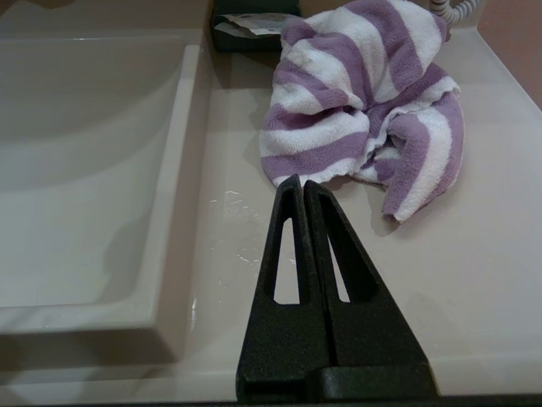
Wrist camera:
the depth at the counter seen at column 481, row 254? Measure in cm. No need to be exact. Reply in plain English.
From the lens, the counter seen at column 481, row 254 is about 27 cm away.
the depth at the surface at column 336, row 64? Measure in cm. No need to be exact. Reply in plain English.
From the lens, the surface at column 336, row 64 is about 30 cm away.
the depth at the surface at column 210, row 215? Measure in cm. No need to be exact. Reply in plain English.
From the lens, the surface at column 210, row 215 is about 30 cm away.
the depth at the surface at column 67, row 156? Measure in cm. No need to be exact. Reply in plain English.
From the lens, the surface at column 67, row 156 is about 42 cm away.
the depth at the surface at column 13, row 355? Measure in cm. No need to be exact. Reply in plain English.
From the lens, the surface at column 13, row 355 is about 22 cm away.
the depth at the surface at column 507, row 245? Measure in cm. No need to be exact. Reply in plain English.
From the lens, the surface at column 507, row 245 is about 27 cm away.
